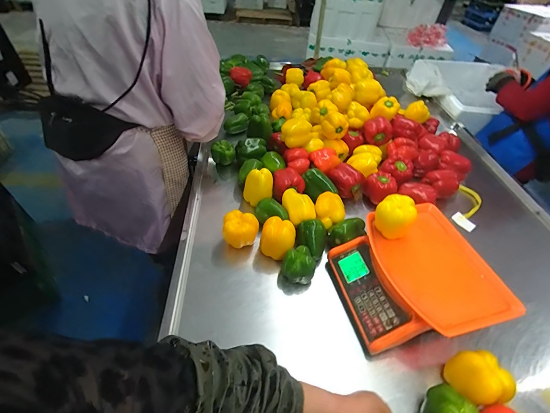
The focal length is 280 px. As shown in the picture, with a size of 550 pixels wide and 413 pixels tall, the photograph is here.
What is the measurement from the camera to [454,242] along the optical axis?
2.051 feet

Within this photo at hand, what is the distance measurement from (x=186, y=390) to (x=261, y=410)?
0.348ft

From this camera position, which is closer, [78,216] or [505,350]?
[505,350]

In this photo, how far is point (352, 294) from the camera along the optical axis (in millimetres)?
623

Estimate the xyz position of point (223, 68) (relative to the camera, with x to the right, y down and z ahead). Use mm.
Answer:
(-246, -655, 1324)

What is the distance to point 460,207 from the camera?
0.872 m

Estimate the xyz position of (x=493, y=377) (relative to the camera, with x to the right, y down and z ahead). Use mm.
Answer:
(371, 290, 472)

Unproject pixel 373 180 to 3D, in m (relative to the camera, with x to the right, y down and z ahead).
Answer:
(0.294, -0.077, 0.829)

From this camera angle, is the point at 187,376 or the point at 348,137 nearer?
the point at 187,376

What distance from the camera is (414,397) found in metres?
0.520

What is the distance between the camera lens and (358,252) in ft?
2.153

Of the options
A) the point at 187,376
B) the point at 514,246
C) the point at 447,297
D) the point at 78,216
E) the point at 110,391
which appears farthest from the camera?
the point at 78,216

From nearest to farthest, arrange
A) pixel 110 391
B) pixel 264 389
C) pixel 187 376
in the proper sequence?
pixel 110 391 < pixel 187 376 < pixel 264 389

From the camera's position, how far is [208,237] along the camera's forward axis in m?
0.858

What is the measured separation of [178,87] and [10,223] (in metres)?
1.135

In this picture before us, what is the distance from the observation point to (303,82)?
1.380 meters

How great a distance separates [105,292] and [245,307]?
1234 mm

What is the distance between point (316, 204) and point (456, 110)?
1.011m

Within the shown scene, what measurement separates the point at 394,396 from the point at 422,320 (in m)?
0.155

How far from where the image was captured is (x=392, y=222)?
583 millimetres

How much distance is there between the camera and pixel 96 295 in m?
1.473

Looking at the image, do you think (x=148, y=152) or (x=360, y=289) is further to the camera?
(x=148, y=152)

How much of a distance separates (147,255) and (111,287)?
0.241 meters
